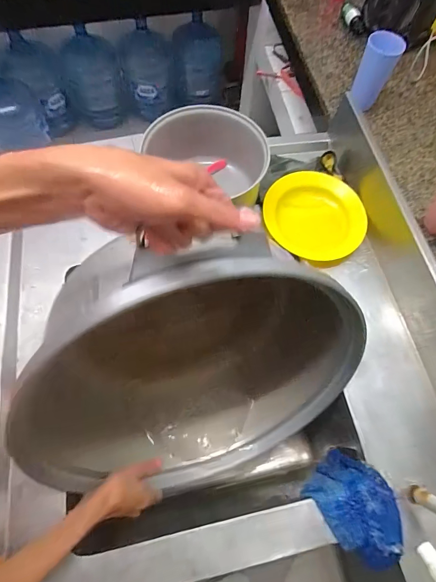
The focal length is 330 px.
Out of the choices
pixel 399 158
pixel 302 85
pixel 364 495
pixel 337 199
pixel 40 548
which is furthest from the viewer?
pixel 302 85

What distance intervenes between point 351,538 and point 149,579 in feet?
0.928

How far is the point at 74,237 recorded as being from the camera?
0.659m

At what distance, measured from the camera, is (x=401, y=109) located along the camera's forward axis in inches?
33.10

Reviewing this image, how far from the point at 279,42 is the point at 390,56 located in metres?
0.733

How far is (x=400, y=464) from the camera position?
1.750 ft

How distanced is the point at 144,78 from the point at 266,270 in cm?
180.6

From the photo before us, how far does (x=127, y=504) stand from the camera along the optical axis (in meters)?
0.501

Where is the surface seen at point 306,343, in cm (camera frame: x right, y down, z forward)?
(15.8, 9.3, 58.5)

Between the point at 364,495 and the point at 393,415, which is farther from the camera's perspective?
the point at 393,415

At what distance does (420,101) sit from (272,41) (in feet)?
2.348

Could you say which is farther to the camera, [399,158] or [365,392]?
[399,158]

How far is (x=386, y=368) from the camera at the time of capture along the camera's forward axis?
1.950 ft

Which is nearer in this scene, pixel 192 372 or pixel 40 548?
pixel 40 548

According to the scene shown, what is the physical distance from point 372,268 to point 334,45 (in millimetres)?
735

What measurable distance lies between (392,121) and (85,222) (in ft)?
2.559

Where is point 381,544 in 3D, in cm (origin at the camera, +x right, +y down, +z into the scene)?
(22.7, 35.1, 45.6)

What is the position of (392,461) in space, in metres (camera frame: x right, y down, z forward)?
(0.289, 0.281, 0.542)

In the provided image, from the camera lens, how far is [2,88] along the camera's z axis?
5.084ft

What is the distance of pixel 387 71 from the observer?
0.738m

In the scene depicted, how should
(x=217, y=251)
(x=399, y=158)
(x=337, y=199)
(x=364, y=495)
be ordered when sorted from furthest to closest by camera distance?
(x=399, y=158) > (x=337, y=199) > (x=364, y=495) > (x=217, y=251)

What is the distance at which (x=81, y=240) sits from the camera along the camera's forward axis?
665 mm

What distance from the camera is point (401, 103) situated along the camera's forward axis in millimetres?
850
